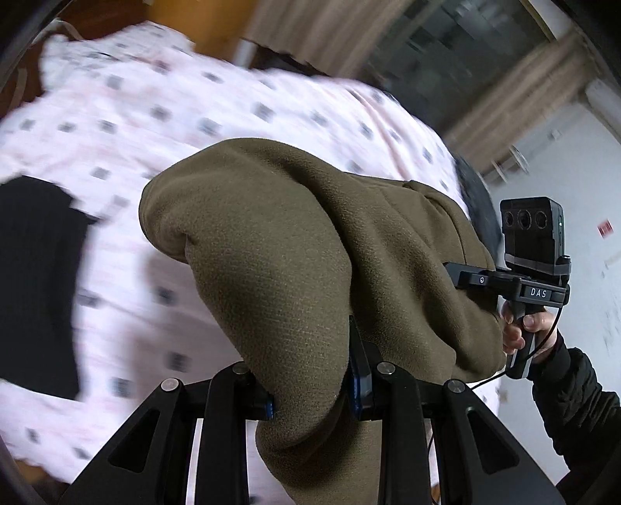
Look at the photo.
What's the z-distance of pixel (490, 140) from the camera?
141.2 cm
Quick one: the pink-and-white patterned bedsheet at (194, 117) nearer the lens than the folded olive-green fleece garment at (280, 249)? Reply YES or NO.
NO
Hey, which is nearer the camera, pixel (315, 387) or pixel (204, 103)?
pixel (315, 387)
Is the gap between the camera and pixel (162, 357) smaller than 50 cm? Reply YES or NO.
YES
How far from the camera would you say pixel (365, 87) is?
59.7 cm
